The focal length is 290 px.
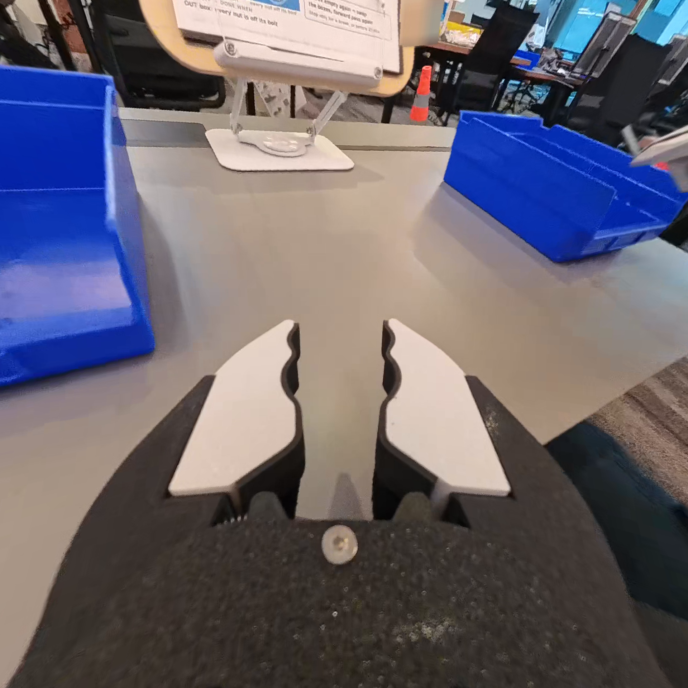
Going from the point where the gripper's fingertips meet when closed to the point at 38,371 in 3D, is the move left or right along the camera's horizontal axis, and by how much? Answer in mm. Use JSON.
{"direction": "left", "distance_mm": 178}

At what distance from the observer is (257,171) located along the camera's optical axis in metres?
0.440

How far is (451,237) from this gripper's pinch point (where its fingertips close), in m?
0.338

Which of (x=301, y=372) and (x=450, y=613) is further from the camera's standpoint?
(x=301, y=372)

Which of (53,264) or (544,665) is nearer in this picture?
(544,665)

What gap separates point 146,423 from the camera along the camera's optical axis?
0.183m

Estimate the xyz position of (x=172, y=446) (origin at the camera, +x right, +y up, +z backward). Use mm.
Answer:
(-41, -25, -70)

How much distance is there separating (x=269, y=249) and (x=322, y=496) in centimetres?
25.6

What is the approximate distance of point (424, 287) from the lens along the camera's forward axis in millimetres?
323

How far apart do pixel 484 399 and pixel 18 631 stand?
210 mm

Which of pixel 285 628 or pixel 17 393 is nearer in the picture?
pixel 285 628

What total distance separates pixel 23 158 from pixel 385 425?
453 millimetres

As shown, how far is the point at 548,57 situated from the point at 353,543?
484.3cm

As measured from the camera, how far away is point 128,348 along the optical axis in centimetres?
18.8

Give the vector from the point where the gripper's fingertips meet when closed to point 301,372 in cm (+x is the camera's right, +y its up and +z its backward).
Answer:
(-3.3, -3.2, -8.3)

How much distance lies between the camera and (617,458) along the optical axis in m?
0.324

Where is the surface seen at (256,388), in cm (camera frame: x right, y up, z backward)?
(-2.6, -1.3, -8.7)

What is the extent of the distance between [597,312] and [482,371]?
8.27 inches

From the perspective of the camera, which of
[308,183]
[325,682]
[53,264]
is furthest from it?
[308,183]

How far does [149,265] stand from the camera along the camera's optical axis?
0.896 feet

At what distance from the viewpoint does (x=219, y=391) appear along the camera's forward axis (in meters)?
0.086

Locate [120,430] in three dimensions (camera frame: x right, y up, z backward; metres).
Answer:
(-0.138, -0.054, -0.178)

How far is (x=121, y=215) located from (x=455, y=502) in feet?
0.691

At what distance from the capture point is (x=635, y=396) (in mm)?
1261

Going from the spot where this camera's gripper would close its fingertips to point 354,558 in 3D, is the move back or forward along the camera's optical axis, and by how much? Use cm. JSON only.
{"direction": "back", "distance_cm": 9.6}

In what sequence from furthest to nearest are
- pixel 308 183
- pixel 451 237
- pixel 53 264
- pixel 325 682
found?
pixel 308 183
pixel 451 237
pixel 53 264
pixel 325 682

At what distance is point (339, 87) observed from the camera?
0.394 metres
